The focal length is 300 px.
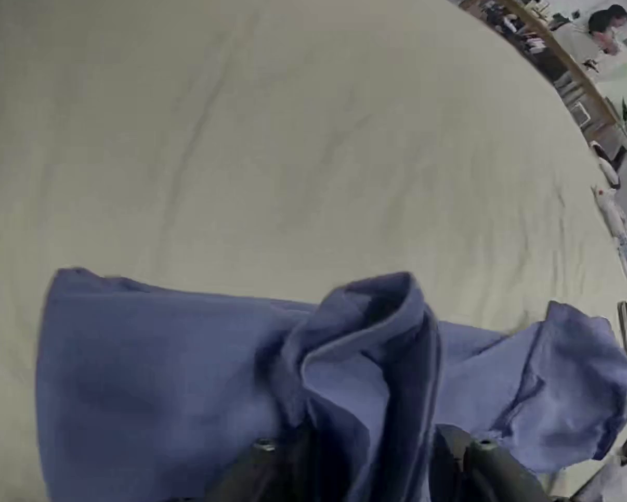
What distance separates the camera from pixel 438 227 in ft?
0.673

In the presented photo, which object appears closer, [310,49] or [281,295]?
[281,295]

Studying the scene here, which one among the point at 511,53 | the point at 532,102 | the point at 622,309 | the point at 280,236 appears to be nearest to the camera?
the point at 280,236

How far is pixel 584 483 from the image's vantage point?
0.515 ft

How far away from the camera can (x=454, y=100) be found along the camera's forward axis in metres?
0.301

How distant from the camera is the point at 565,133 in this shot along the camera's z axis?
0.526 metres

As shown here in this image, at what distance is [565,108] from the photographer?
2.407 ft

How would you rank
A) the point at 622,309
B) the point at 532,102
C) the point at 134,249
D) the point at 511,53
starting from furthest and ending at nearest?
the point at 511,53 → the point at 532,102 → the point at 622,309 → the point at 134,249

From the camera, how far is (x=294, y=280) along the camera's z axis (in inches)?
6.04

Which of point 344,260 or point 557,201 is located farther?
point 557,201

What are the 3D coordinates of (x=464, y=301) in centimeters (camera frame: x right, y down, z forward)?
(10.6, 3.4, 18.8)

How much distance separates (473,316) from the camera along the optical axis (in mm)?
185

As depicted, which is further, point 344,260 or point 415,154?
point 415,154

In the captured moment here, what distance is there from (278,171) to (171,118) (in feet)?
0.257

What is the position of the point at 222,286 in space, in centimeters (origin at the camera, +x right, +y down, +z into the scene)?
(-4.4, 1.6, 13.9)

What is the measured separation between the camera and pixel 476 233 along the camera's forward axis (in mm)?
220

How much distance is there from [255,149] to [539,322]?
0.260 m

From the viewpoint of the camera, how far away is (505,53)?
2.020 feet

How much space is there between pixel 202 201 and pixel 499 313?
8.79 inches

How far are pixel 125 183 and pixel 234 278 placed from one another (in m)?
0.082

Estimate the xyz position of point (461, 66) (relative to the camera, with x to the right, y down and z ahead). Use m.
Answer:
(0.212, -0.302, 0.372)

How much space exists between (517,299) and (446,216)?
10.0cm

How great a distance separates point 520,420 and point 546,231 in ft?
0.798
